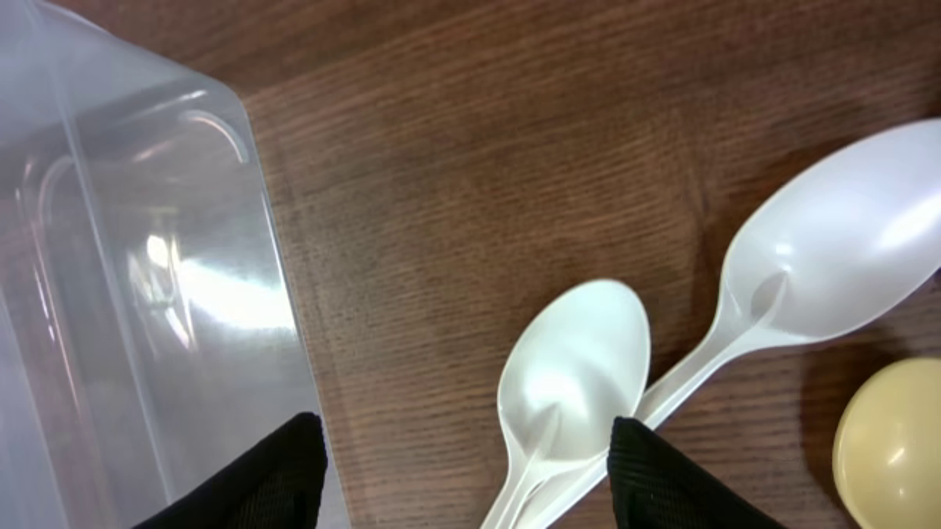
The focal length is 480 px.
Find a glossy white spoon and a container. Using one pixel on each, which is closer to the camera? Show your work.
Glossy white spoon: at (834, 250), depth ≈ 11.5 cm
Container: at (155, 366), depth ≈ 18.0 cm
Depths: 11.5 < 18.0
Closer: glossy white spoon
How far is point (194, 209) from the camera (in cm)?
16.9
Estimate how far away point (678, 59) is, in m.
0.13
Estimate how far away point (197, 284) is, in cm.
17.2
